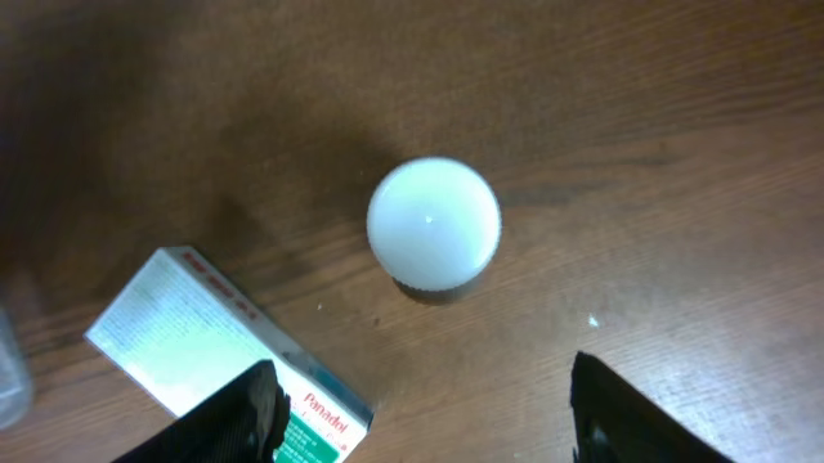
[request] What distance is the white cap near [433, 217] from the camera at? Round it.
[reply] 9 centimeters
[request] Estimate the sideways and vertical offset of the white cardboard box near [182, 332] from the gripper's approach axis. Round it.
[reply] 10 centimeters to the left and 4 centimeters down
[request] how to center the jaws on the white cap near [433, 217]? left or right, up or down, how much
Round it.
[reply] 1 centimeter to the right, then 3 centimeters up
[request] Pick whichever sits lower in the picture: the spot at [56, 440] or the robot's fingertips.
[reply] the spot at [56, 440]
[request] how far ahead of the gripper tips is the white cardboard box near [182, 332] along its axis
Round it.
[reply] 7 centimeters
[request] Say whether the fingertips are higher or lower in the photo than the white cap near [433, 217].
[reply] lower
